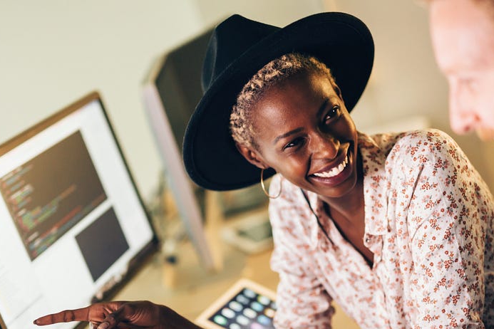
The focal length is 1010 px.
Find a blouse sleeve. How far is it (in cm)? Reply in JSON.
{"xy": [445, 255], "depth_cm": 132.0}
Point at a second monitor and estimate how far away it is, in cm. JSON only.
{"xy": [50, 241], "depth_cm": 153.9}
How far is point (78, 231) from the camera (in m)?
1.606
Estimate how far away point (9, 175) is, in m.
1.478
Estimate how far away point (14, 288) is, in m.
1.453
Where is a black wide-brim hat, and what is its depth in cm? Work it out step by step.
Position in the image: (244, 62)
Edges: (182, 154), (348, 13)
Size in the image = √((348 - 182)² + (154 - 13)²) = 218 px
Actual size ≈ 30.1 cm
Depth = focal length × actual size / size in the image = 1010 × 30.1 / 218 = 139.5 cm
